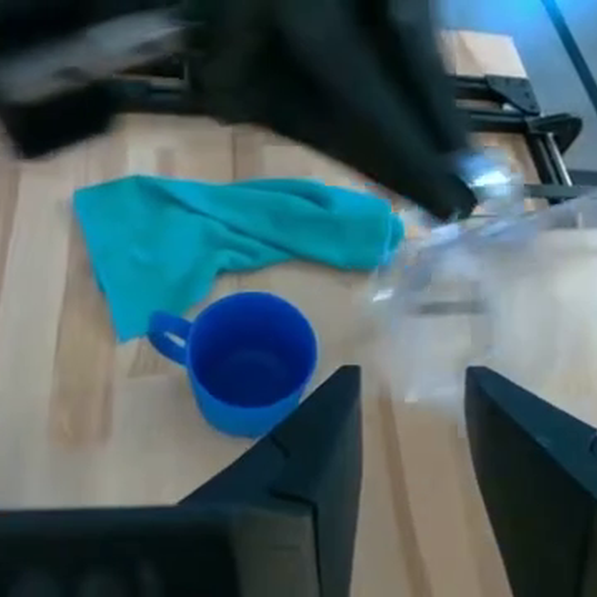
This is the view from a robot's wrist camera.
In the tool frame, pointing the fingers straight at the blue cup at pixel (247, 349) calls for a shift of 11.1 cm to the left and 13.2 cm down.
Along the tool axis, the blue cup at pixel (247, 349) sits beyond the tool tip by 28.7 cm.
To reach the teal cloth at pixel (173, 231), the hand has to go left.
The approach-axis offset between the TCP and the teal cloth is 36.4 cm.
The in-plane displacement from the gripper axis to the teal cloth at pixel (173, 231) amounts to 18.7 cm to the left and 5.6 cm down.
